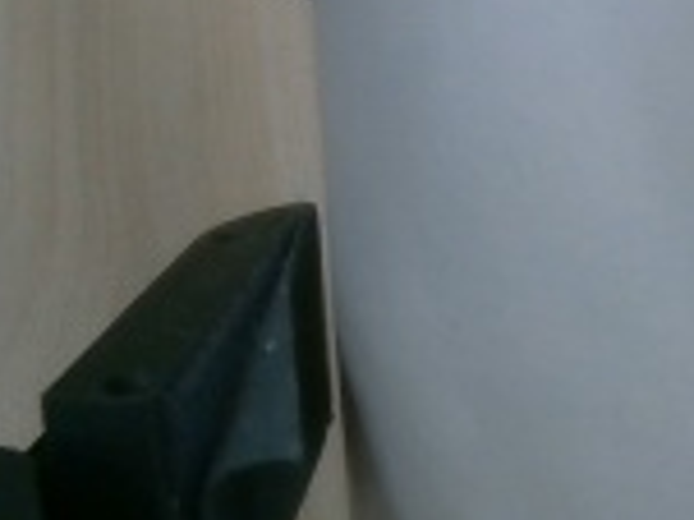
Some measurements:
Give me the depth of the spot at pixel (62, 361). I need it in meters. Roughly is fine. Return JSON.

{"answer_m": 0.16}

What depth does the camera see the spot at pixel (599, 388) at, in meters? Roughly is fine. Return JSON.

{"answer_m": 0.06}

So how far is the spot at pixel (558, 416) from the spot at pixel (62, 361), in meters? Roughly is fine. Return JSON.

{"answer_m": 0.11}

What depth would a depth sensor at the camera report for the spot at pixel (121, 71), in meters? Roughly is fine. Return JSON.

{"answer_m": 0.19}

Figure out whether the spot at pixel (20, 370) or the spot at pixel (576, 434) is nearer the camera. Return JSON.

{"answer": "spot at pixel (576, 434)"}

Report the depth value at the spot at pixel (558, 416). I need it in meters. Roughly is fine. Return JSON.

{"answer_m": 0.06}

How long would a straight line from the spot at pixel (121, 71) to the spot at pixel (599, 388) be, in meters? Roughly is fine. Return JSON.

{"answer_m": 0.14}

